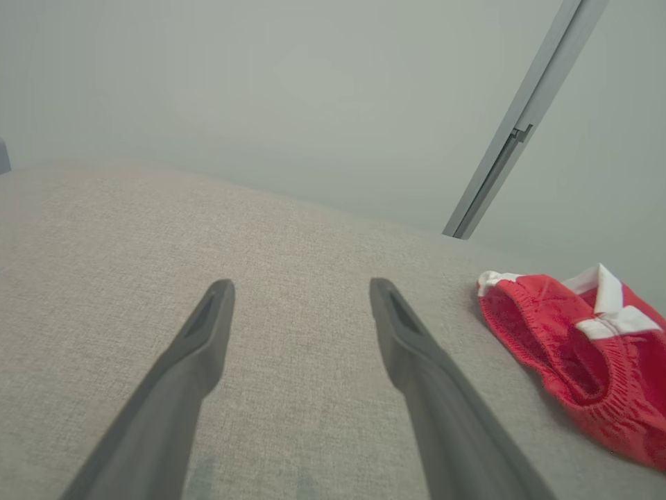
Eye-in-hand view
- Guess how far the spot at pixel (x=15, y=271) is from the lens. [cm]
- The estimated depth of the spot at pixel (x=15, y=271) from the camera is 21.3 centimeters.
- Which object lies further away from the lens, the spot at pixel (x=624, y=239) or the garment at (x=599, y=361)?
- Comparing the garment at (x=599, y=361) and the spot at pixel (x=624, y=239), the more distant object is the spot at pixel (x=624, y=239).
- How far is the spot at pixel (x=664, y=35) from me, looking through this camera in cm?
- The spot at pixel (x=664, y=35) appears at a camera distance of 59.2 centimeters.
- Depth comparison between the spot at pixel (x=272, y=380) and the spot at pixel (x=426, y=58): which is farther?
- Given the spot at pixel (x=272, y=380) and the spot at pixel (x=426, y=58), the farther one from the lens is the spot at pixel (x=426, y=58).
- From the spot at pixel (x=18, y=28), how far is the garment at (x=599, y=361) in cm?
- The distance from the spot at pixel (x=18, y=28) to the garment at (x=599, y=361) is 90.2 centimeters.
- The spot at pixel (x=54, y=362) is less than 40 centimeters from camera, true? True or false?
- true
